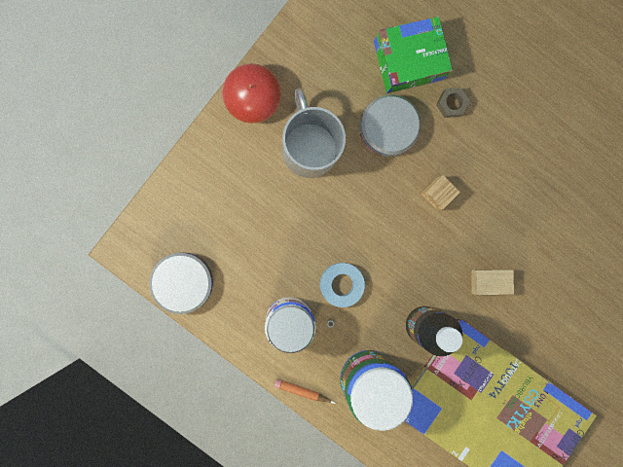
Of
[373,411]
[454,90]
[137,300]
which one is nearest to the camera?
[373,411]

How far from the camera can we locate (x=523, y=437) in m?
0.939

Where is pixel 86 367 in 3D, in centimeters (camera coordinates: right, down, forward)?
(-55.9, 33.2, 161.8)

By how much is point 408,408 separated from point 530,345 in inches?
9.82

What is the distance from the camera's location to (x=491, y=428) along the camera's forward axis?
3.072ft

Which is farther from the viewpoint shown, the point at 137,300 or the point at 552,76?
the point at 137,300

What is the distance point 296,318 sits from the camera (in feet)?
2.760

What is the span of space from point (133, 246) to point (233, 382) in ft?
2.681

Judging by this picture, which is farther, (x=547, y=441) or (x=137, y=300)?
(x=137, y=300)

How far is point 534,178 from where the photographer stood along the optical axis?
0.962 meters

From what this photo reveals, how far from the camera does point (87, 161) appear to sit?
1646 millimetres

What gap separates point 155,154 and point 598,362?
114.2cm

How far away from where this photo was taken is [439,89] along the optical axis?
95.6cm

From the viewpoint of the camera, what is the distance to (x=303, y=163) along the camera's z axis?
3.085 ft

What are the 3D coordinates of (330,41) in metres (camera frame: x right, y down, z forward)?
(0.028, -0.279, 0.948)

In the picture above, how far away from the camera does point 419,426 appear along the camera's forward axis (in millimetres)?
931

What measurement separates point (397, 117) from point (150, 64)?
3.110 ft

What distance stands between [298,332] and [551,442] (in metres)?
0.415

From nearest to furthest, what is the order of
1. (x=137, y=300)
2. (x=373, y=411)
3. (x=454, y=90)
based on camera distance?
(x=373, y=411) → (x=454, y=90) → (x=137, y=300)

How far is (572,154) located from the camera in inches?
38.02

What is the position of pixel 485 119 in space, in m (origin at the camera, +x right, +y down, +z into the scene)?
(0.255, -0.168, 0.959)

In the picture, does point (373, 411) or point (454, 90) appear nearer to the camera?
point (373, 411)

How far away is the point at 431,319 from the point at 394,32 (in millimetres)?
394
